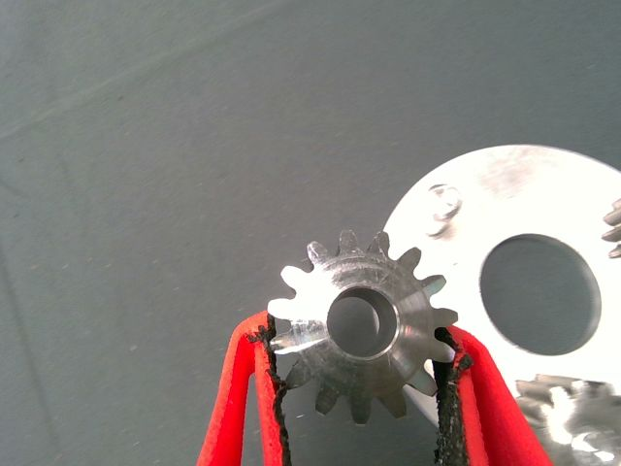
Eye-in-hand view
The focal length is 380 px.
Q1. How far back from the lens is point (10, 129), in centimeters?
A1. 20 centimeters

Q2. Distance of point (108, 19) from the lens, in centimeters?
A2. 22 centimeters

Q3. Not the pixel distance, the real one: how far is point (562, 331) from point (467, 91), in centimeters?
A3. 12 centimeters

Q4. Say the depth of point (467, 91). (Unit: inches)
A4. 8 inches

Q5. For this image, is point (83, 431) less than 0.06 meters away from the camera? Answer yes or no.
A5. no

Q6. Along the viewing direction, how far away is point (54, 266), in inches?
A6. 7 inches

